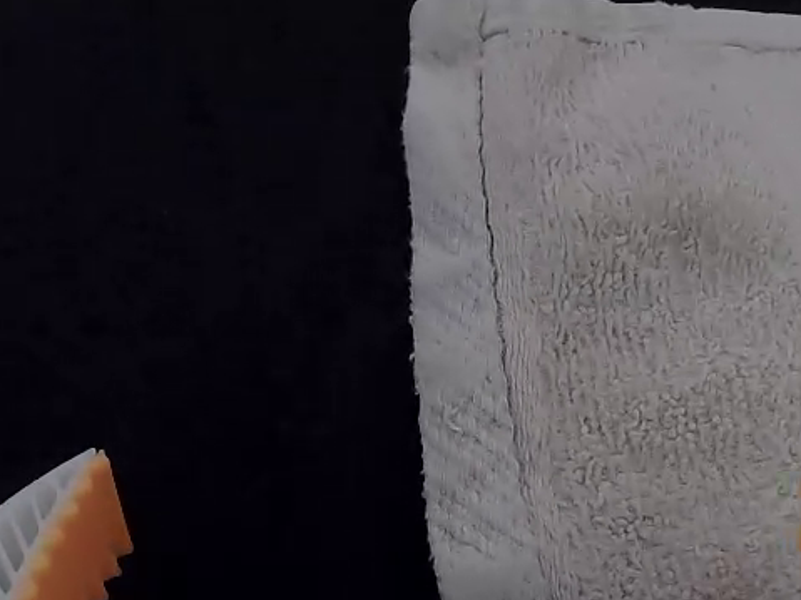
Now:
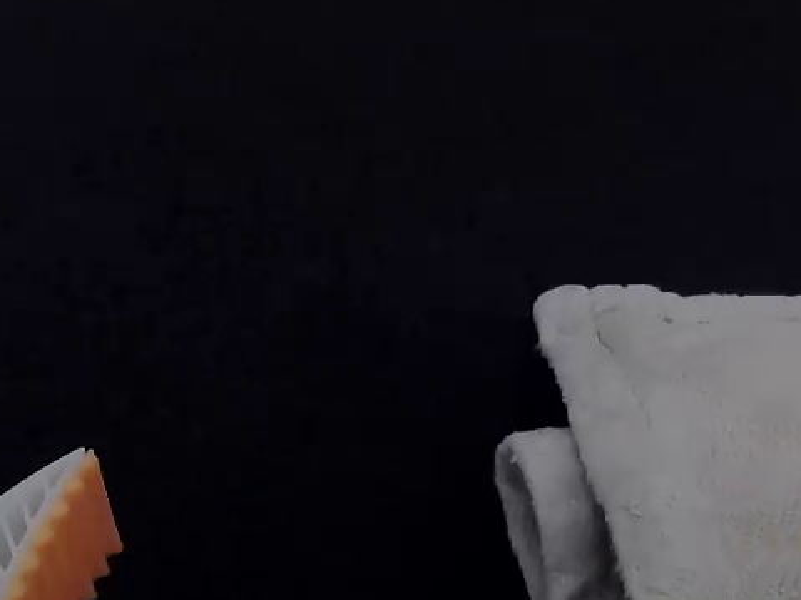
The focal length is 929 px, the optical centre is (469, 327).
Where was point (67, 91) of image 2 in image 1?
out of view
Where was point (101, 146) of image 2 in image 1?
out of view
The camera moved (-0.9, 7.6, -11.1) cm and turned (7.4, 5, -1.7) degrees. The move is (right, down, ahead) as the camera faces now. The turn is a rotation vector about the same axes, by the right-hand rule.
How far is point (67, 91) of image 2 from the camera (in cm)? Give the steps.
Match in image 1: out of view, so can't triangulate
Depth ≈ 23.4 cm
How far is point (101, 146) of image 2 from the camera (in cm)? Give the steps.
Match in image 1: out of view, so can't triangulate
Depth ≈ 22.5 cm
